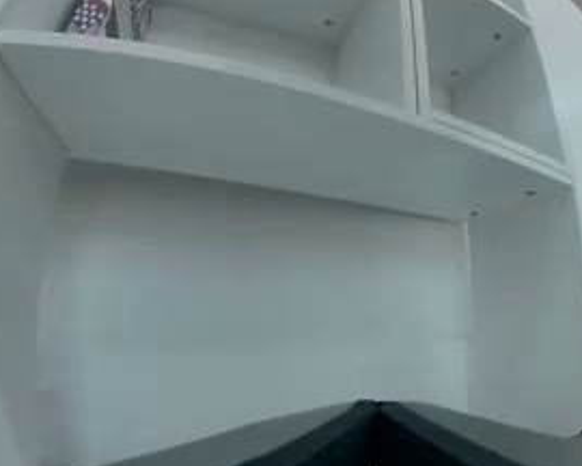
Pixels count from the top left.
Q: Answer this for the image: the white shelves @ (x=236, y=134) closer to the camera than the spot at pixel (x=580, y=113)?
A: Yes
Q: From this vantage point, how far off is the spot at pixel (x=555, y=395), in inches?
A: 13.5 inches
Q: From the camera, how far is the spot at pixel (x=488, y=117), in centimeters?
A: 54.1 centimeters
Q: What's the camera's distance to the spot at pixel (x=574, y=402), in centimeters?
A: 31.0 centimeters
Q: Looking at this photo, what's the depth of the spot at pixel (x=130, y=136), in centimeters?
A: 38.3 centimeters
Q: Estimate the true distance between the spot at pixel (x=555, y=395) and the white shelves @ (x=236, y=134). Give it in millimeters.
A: 564 millimeters
